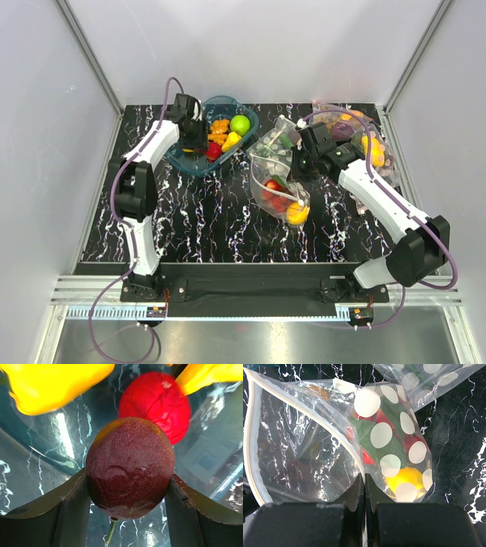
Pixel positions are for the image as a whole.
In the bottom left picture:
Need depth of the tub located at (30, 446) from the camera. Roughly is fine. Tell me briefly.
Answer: The tub located at (30, 446) has a depth from the camera of 23 cm.
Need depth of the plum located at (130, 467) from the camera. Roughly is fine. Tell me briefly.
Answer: The plum located at (130, 467) has a depth from the camera of 11 cm.
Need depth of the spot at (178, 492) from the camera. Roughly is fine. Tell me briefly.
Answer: The spot at (178, 492) has a depth from the camera of 11 cm.
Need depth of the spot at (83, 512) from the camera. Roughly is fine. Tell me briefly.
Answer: The spot at (83, 512) has a depth from the camera of 12 cm.
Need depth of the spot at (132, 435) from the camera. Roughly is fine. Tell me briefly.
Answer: The spot at (132, 435) has a depth from the camera of 12 cm.
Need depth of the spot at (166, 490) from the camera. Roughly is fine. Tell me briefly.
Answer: The spot at (166, 490) has a depth from the camera of 13 cm.
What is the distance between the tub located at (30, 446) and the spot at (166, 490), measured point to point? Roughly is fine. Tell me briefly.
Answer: The tub located at (30, 446) and the spot at (166, 490) are 16 cm apart.
